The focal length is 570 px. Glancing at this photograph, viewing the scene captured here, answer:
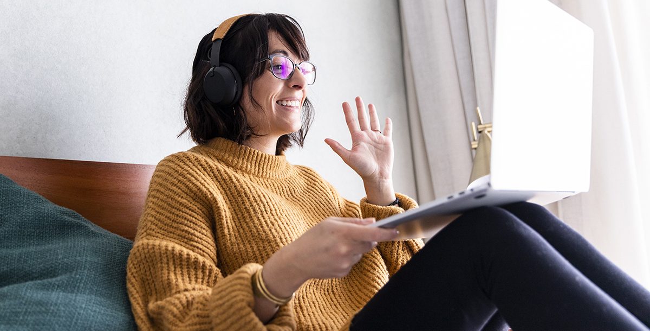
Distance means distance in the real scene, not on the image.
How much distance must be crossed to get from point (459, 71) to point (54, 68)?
57.8 inches

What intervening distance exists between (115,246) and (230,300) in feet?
1.07

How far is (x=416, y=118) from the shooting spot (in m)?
2.35

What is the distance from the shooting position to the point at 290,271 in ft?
2.64

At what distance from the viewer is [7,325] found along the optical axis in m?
0.78

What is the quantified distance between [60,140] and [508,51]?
0.96m

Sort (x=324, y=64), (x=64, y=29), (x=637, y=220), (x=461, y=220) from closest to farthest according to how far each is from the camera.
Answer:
1. (x=461, y=220)
2. (x=64, y=29)
3. (x=637, y=220)
4. (x=324, y=64)

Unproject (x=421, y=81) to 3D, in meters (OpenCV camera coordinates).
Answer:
(0.38, -0.34, 2.29)

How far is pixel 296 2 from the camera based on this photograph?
193 centimetres

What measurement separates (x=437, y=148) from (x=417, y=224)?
1.50 metres

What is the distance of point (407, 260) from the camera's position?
1.24m

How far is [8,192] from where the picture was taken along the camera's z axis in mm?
1013

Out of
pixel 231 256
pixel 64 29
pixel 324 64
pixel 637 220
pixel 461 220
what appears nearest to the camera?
pixel 461 220

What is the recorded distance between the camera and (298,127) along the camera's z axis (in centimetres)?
129

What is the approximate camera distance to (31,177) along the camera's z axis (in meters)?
1.14

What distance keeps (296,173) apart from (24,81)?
608 millimetres

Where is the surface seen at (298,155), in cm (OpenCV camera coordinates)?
(-9, -3, 188)

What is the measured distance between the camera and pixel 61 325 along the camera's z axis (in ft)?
2.68

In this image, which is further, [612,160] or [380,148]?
[612,160]

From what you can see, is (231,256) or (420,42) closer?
(231,256)

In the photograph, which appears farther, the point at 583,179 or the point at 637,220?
the point at 637,220

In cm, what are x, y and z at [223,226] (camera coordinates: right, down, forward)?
(-19, 11, 106)

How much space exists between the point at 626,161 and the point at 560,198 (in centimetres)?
91
